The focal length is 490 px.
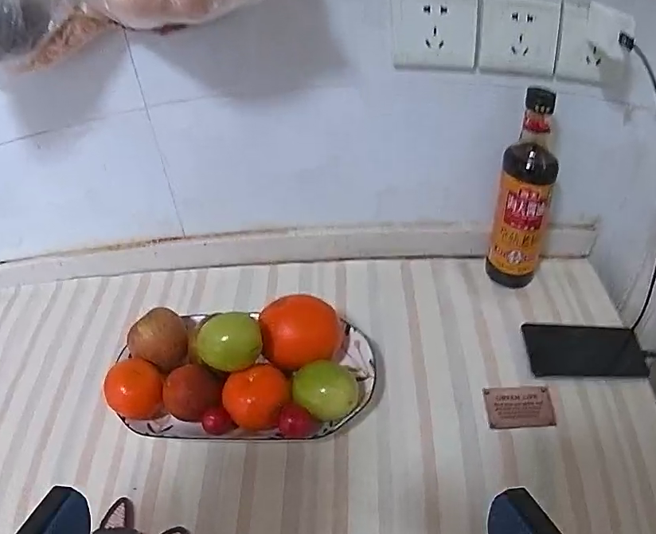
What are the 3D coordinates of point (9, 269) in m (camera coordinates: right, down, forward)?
(-0.473, -0.013, 0.632)

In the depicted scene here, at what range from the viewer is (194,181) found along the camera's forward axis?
572mm

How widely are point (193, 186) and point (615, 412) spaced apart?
0.545 metres

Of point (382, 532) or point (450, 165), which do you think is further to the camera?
point (450, 165)

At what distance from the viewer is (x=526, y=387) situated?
479 millimetres

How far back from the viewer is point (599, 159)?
54.1 cm

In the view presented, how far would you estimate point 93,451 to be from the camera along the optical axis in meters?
0.441

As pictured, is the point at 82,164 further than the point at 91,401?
Yes

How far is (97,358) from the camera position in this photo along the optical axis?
53.7 centimetres

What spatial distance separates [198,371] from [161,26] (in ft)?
1.037

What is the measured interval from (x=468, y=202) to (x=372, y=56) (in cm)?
22.1

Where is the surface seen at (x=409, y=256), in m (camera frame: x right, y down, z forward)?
(0.106, -0.015, 0.638)

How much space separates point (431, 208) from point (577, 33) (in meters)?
0.284

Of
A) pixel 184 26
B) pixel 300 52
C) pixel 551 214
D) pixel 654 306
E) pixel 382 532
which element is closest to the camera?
pixel 382 532

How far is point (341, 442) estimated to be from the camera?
44.3cm

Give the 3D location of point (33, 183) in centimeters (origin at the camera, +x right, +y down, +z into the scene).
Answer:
(-37.4, -12.2, 55.3)

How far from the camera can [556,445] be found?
425mm

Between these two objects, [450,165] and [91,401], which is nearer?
[91,401]

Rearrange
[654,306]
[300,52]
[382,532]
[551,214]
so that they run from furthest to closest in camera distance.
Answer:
[551,214] > [654,306] > [300,52] > [382,532]

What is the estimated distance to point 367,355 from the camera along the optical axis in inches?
19.23

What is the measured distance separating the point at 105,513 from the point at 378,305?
1.229 feet

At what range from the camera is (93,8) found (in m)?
0.377

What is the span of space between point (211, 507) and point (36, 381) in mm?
291
